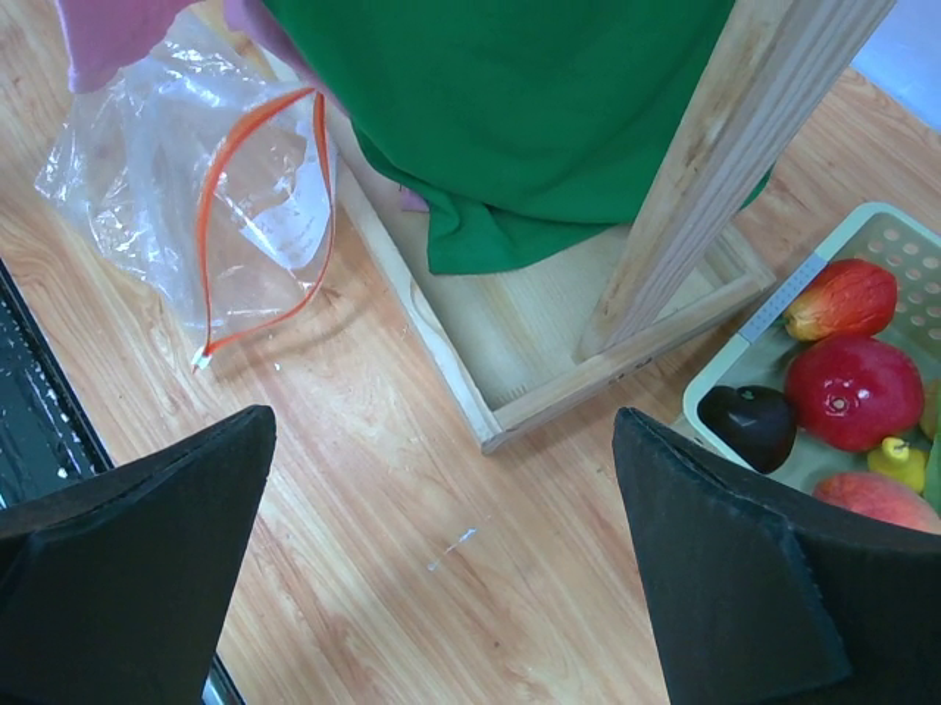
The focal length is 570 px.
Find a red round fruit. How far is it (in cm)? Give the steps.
Pixel: (854, 392)
Endpoints: (829, 338), (880, 441)
Span in the image = √((880 − 829)² + (441 − 338)²) = 115 px
True span ≈ 7.0 cm
Depth = focal length × true span ÷ span in the image = 570 × 7.0 ÷ 115 = 34.7 cm
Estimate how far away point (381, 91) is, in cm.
31.5
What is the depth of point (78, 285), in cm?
47.0
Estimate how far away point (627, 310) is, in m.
0.315
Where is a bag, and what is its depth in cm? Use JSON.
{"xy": [191, 169], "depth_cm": 43.6}
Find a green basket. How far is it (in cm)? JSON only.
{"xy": [877, 234], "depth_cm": 39.1}
